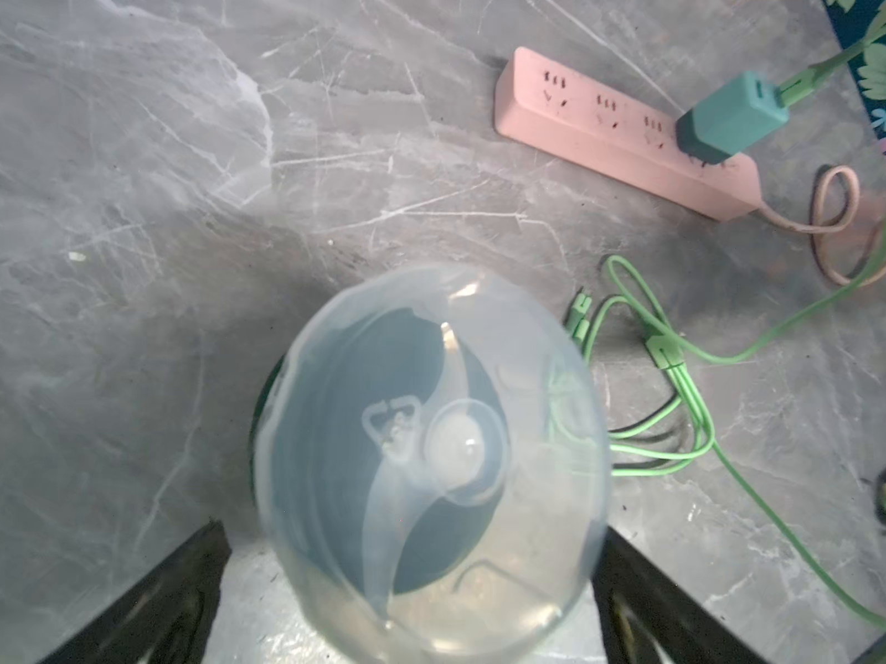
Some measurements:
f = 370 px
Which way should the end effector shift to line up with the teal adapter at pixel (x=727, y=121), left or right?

right

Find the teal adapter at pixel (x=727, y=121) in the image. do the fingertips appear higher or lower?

lower

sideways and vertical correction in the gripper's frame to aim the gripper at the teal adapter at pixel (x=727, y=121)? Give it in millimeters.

right: 209, up: 95

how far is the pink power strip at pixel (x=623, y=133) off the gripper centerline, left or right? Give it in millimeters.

right: 146

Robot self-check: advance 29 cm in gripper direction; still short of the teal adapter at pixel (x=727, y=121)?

no

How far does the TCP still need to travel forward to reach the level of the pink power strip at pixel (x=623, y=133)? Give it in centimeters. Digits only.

22

